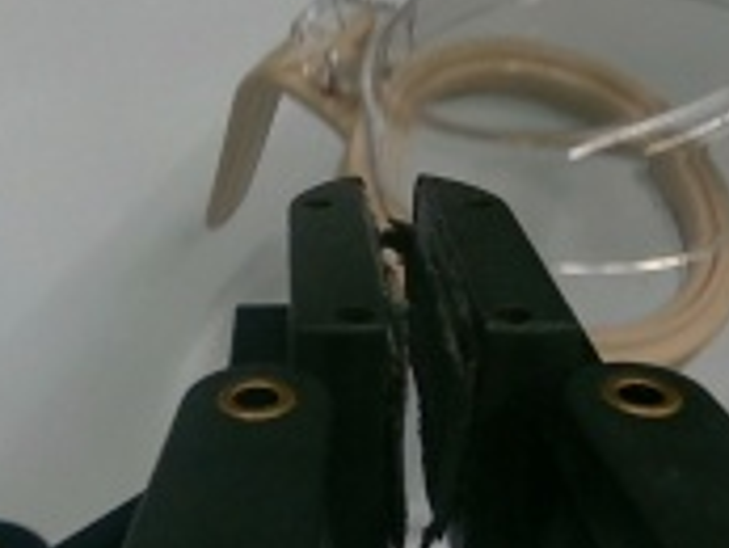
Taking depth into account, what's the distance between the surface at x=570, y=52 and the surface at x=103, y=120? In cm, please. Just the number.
15.5
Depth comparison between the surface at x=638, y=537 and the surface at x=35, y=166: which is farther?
surface at x=35, y=166
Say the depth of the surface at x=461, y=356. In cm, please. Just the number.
8.8
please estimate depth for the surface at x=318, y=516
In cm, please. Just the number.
6.3
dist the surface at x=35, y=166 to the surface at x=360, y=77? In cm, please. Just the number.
12.8
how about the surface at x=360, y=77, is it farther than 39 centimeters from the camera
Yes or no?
no
